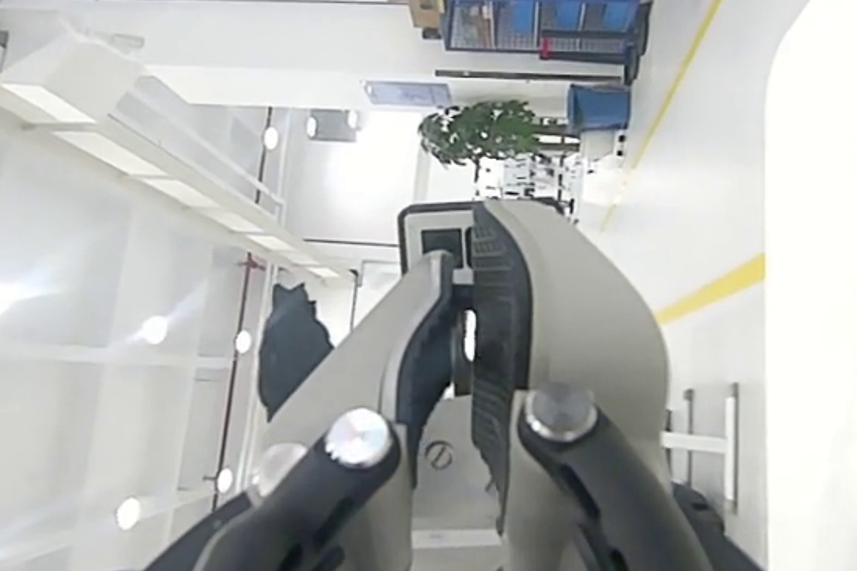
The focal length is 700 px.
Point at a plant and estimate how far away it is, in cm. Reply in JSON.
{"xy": [476, 131], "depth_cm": 603.6}
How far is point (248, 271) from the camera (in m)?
8.092
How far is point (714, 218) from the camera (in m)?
3.189
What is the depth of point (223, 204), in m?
6.862
